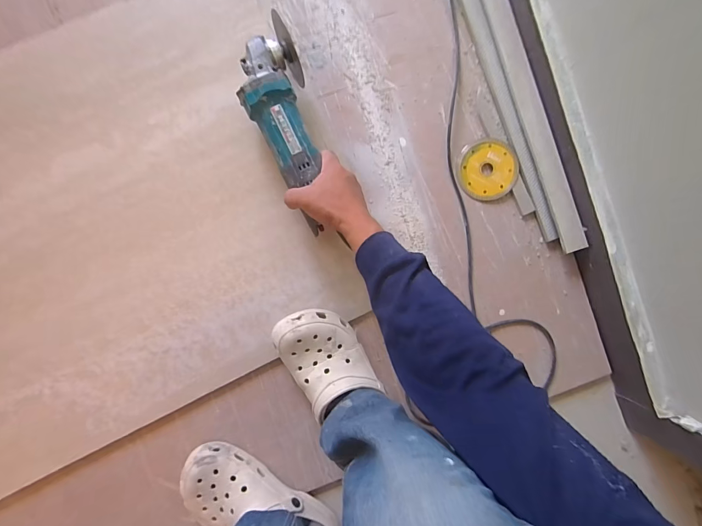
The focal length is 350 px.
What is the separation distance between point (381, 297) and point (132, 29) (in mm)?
511

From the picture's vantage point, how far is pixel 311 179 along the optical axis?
1.576ft

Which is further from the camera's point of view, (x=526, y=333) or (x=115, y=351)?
(x=526, y=333)

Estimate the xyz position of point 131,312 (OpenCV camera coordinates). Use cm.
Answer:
(-32.9, 7.4, 52.7)

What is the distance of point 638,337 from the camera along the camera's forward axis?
0.533 meters

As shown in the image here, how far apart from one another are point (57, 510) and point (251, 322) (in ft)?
1.387

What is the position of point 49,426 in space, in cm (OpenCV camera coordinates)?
(-45.5, 24.8, 53.2)

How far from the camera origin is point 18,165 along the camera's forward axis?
1.618ft

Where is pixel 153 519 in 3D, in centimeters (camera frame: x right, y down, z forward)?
(-31.1, 40.4, 55.5)

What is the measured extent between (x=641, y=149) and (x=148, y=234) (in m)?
0.717

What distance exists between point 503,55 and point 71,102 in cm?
66.2

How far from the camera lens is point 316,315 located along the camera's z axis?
0.528 m

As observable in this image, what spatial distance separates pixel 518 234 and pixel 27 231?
75.6 cm

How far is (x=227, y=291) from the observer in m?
0.544

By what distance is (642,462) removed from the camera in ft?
2.056

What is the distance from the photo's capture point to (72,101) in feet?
1.630

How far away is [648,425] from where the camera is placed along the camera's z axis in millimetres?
572

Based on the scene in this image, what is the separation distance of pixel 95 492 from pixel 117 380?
190mm

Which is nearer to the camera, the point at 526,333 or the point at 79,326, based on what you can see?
the point at 79,326

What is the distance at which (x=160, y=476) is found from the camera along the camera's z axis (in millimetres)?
556

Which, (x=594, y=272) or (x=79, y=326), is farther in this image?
(x=594, y=272)
